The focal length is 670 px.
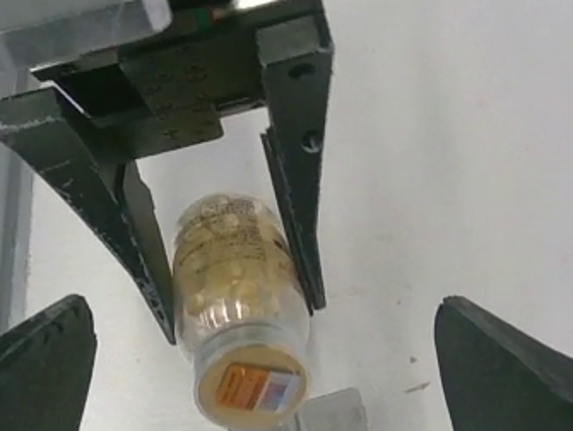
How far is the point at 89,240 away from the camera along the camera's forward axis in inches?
16.47

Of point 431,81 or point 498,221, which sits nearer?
point 498,221

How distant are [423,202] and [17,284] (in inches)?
10.28

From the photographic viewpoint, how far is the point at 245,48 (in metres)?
0.20

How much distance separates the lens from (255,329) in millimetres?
220

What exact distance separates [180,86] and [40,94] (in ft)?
0.15

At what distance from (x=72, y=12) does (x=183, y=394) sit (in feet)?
0.94

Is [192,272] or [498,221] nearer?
[192,272]

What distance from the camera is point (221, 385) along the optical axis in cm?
21.7

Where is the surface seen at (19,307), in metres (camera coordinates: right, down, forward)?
(-0.164, 0.056, 0.403)

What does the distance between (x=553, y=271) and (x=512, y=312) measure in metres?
0.04

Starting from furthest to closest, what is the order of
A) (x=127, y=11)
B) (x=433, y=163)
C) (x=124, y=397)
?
(x=433, y=163) > (x=124, y=397) > (x=127, y=11)

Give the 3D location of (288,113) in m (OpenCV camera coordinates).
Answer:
(0.000, -0.032, 0.208)

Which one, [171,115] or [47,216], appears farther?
[47,216]

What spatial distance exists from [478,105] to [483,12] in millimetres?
80

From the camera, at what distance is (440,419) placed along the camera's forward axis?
0.38 meters

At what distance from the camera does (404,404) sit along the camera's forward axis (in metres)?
0.38

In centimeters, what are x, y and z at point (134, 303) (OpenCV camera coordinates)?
(-9.3, 5.4, 40.3)

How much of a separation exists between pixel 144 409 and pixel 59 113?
0.786 ft

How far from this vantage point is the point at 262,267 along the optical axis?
0.797 ft

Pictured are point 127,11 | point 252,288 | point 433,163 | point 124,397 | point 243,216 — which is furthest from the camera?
point 433,163

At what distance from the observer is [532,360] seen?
104 mm

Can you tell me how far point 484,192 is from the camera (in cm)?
43.5
